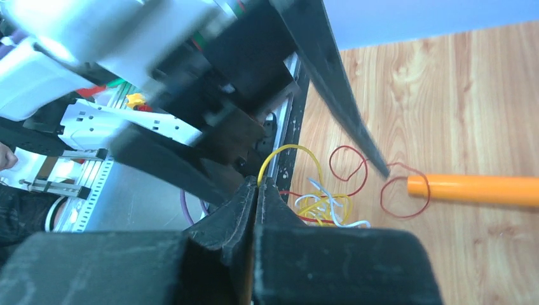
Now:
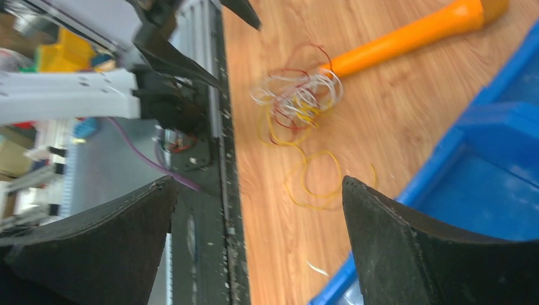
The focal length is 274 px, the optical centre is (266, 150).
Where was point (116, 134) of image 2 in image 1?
hidden
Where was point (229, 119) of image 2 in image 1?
[287, 179]
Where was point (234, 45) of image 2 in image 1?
[316, 104]
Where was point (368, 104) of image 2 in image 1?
[454, 242]
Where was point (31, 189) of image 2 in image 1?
[70, 161]
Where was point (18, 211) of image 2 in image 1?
[52, 177]
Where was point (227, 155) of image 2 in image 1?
hidden
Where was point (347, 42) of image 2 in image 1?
[448, 157]
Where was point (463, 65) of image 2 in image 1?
out of view
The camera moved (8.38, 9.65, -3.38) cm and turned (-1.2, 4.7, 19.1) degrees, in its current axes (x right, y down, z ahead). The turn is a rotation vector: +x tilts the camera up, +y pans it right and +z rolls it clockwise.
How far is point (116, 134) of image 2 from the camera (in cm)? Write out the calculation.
Match in image 1: hidden, so can't triangulate
Depth by eye ≈ 66.3 cm
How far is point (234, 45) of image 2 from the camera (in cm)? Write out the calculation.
Match in image 1: (316, 104)
Lens distortion: small
Without the rotation = (316, 104) rotated by (1.2, -4.7, -19.1) degrees = (275, 89)
Parallax in y = 89 - 45 = 44 px
Pixels from centre = 89 - 150 = -61 px
Depth = (focal length * move down - pixels from centre * move ahead) / parallax = (274 * 9.65 - (-61) * (-3.38)) / 44 = (2644.1 - 206.18) / 44 = 2437.92 / 44 = 55.4 cm
